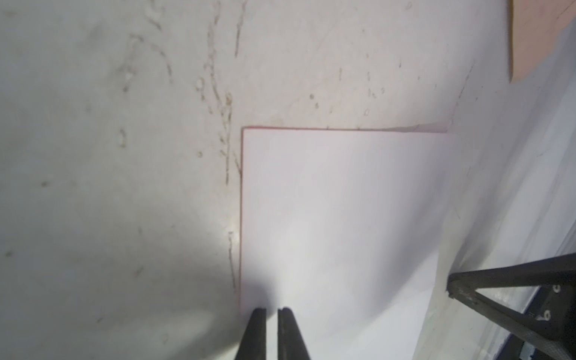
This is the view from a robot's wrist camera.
Say which is nearer to the lens: the surface at (445, 308) or the surface at (163, 264).
Answer:
From the camera's viewpoint, the closer of the surface at (445, 308) and the surface at (163, 264) is the surface at (163, 264).
the depth at the surface at (234, 311)? (Unit: millimeters)
Answer:
By my estimate, the surface at (234, 311) is 91 millimeters from the camera.
The surface at (451, 353): more than 300 millimeters from the lens or not?
Answer:
No.
